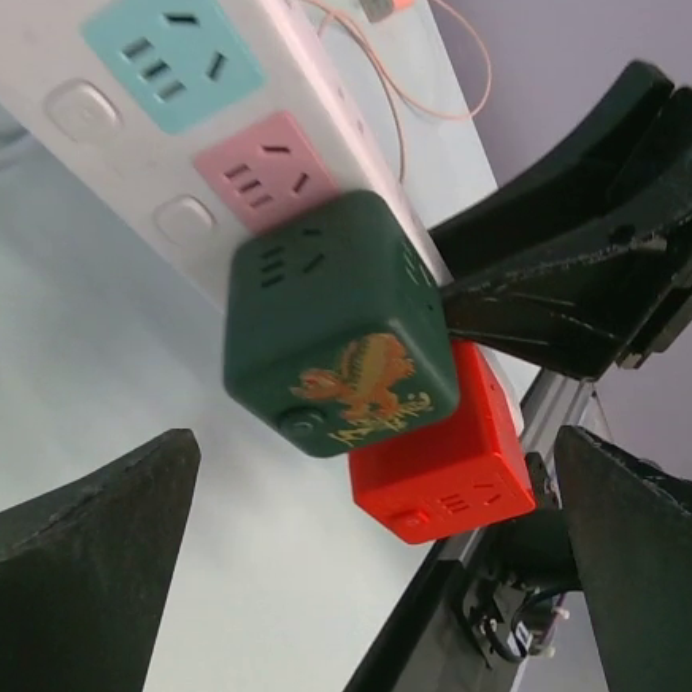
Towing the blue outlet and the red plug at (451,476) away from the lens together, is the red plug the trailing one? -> No.
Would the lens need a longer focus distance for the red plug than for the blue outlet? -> Yes.
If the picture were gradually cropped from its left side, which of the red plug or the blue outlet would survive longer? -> The red plug.
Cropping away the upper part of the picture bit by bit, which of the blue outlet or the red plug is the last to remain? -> The red plug.
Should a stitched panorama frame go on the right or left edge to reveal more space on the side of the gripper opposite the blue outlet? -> Right.
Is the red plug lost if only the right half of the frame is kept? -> No.
